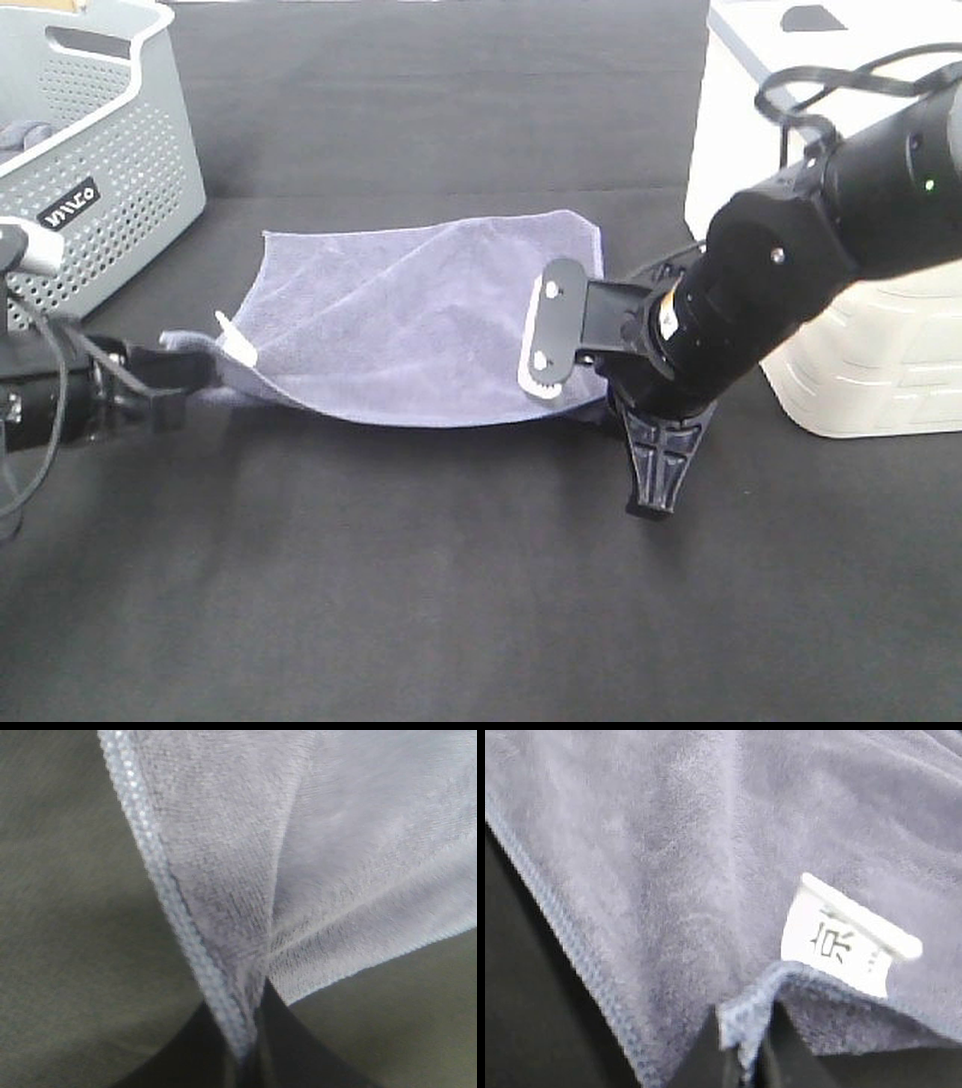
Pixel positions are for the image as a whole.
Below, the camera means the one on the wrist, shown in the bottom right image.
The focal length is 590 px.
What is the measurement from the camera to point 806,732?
0.331 m

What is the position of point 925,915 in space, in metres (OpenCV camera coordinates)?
(0.091, 0.003, 0.265)

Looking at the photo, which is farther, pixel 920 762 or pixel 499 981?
pixel 920 762

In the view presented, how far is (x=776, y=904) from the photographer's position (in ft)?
0.830

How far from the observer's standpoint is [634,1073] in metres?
0.200

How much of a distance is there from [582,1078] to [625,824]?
113 millimetres

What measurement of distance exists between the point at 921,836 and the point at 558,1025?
0.196 m

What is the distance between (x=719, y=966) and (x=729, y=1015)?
108 millimetres

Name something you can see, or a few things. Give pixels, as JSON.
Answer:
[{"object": "white tag", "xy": [846, 942]}]

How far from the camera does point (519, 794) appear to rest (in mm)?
255

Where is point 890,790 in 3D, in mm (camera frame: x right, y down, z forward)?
(88, -63, 308)

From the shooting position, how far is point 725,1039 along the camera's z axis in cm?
9.9

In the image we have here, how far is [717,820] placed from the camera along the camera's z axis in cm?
26.3

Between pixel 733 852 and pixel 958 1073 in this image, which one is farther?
pixel 733 852

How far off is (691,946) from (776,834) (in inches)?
3.41

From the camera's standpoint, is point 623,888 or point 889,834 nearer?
point 623,888

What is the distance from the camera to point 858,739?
33.0 centimetres

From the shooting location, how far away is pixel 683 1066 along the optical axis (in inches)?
3.61
